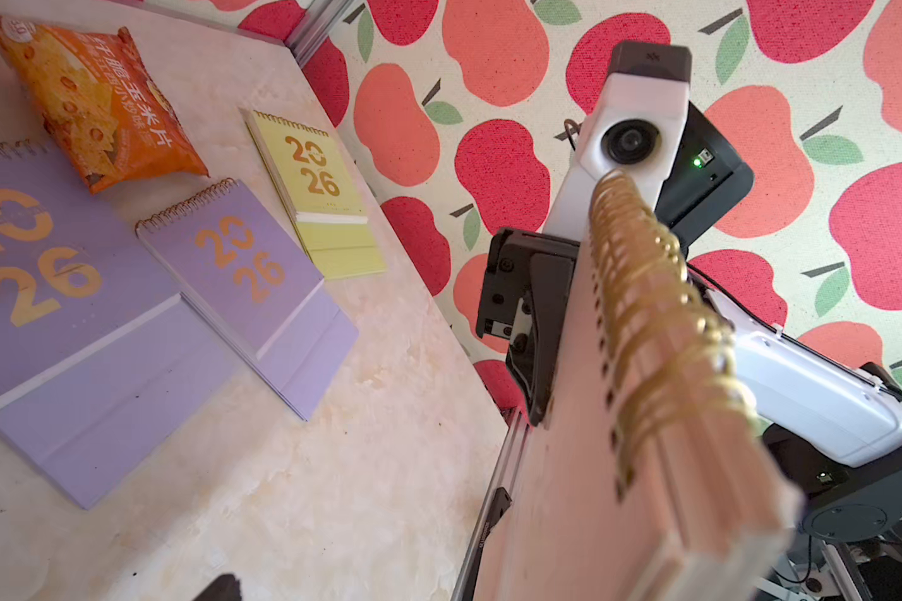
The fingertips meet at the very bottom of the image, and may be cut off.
In gripper-forward terms, how far away is the orange snack packet from the tips?
Options: 66.5 centimeters | 14.7 centimeters | 31.3 centimeters
31.3 centimeters
Measure how far the lavender calendar near column 2, row 270 is from the gripper's fingertips.
Options: 71.6 centimeters | 34.8 centimeters
34.8 centimeters
Which side would I find the orange snack packet on relative to my fingers, left or right?
Options: left | right
left
Camera frame question: should the TCP go up or down to point at the orange snack packet?
Options: up | down
up
